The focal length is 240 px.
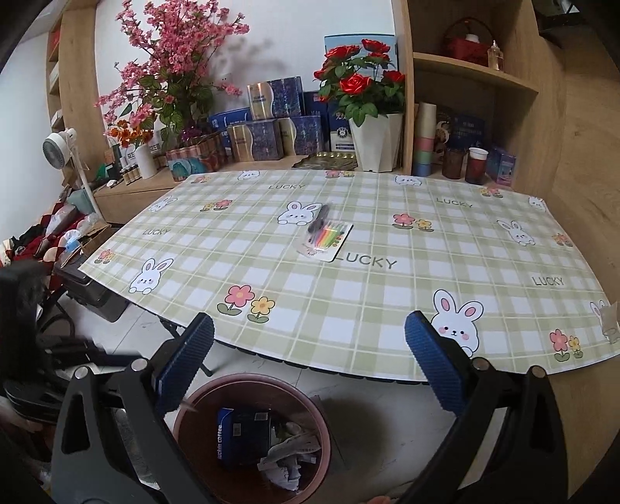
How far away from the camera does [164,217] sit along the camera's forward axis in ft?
1.769

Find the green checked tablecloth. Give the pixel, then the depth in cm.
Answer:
(387, 302), 28.0 cm

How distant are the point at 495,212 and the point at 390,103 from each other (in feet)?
1.333

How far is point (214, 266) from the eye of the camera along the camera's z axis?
36.5 cm

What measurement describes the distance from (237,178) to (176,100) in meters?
0.643

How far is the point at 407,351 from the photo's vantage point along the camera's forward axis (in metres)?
0.223

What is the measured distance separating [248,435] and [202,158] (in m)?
0.913

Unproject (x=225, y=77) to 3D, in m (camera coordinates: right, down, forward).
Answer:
(-0.425, -0.852, 0.909)

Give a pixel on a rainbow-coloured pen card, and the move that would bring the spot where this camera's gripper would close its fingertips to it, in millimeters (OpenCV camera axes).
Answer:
(328, 240), offset (27, -49, 257)

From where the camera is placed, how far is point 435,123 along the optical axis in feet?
1.860

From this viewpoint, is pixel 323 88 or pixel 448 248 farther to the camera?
pixel 323 88

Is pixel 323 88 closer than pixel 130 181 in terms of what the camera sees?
Yes

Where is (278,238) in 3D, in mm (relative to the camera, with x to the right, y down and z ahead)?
(-56, -17, 410)

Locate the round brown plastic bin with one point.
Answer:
[310,399]

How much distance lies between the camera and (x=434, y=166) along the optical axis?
74.1 centimetres

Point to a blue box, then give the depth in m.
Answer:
(242, 436), 0.344 m

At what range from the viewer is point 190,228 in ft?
1.551

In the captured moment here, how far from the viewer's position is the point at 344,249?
1.214 feet

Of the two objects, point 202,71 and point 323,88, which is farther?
point 202,71

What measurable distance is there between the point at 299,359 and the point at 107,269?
0.466 metres

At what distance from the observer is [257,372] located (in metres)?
0.695
